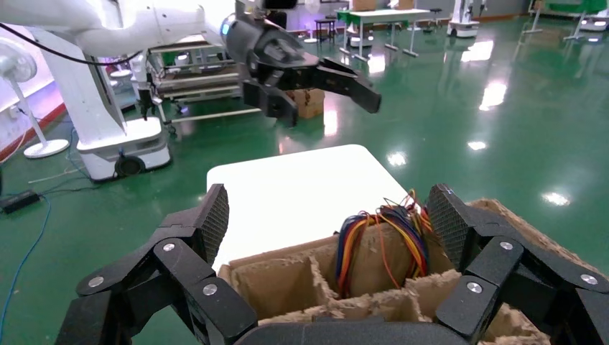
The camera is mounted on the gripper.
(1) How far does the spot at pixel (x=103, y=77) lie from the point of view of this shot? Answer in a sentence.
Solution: It's 2.15 metres away.
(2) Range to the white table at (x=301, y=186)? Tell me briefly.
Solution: Roughly 0.98 metres.
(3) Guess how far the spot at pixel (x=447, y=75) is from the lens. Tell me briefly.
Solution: About 4.19 metres.
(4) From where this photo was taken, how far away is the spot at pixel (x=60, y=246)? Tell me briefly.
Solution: Close to 1.88 metres.
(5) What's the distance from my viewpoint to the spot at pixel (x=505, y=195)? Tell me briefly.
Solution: Approximately 2.12 metres.
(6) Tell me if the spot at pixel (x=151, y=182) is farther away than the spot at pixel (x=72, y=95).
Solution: Yes
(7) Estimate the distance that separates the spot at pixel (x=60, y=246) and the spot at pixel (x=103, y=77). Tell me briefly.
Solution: Looks like 1.15 metres.
